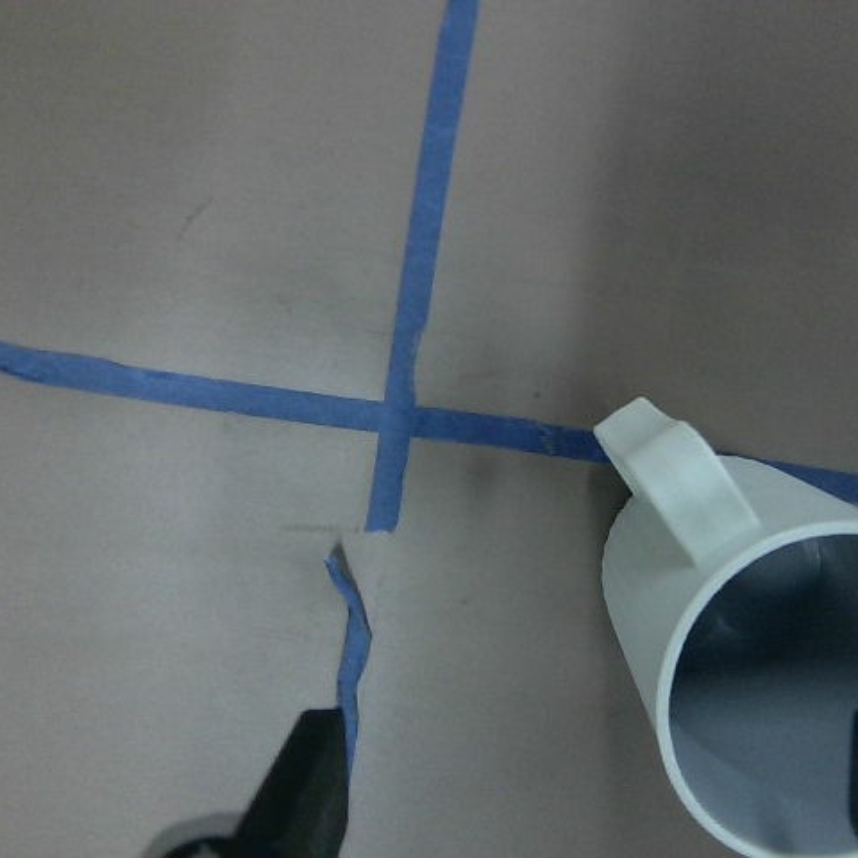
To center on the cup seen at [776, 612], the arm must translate right.
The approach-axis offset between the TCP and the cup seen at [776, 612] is 115 mm.
